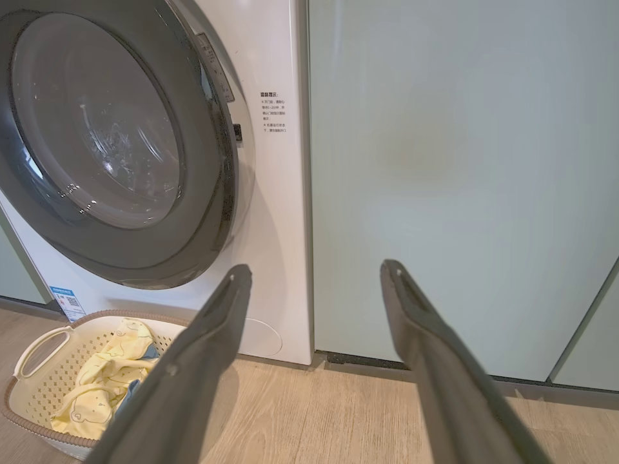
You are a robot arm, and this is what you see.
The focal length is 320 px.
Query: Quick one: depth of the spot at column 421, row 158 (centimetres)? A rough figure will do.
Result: about 38 centimetres
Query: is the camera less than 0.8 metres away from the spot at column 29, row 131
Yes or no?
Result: yes
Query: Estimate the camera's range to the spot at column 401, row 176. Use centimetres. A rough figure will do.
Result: about 39 centimetres
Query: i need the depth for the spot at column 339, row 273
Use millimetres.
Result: about 489 millimetres
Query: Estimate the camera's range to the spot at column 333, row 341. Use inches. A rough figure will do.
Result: about 23 inches
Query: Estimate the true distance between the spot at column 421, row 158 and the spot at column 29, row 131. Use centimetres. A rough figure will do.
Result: about 59 centimetres
